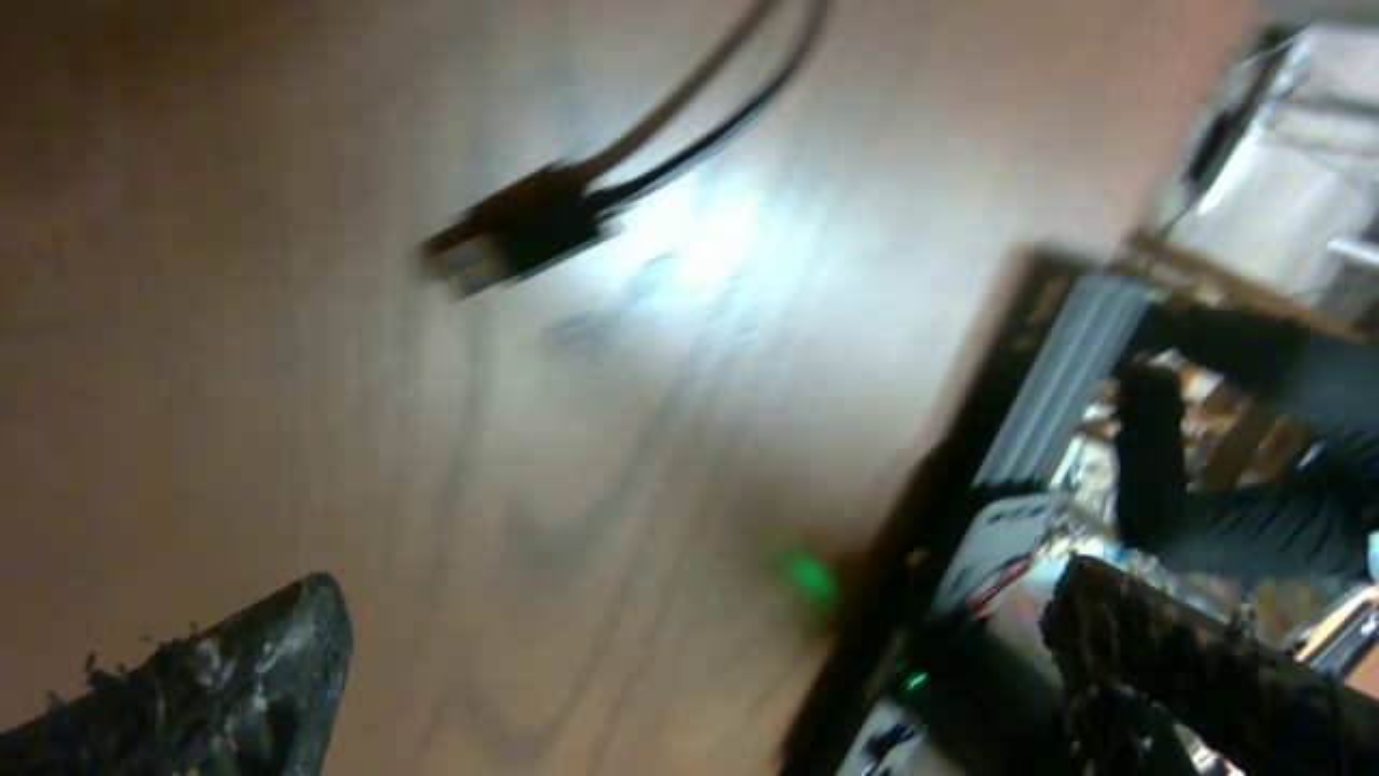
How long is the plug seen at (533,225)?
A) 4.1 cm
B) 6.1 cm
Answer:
A
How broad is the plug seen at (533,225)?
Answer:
2.0 cm.
